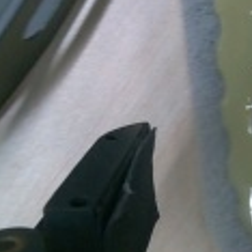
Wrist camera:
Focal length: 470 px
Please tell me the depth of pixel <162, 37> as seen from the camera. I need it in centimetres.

Pixel <162, 37> is at a depth of 15.9 centimetres.

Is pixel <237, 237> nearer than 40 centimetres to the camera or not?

yes

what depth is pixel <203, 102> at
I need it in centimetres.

Measured from the camera, pixel <203, 102> is 15.1 centimetres away.

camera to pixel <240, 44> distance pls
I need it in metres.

Pixel <240, 44> appears at a camera distance of 0.120 metres.

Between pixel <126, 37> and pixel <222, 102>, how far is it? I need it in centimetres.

Going straight from pixel <222, 102> to pixel <126, 37> covers 4.5 centimetres.

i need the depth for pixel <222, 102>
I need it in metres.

Pixel <222, 102> has a depth from the camera of 0.131 metres.

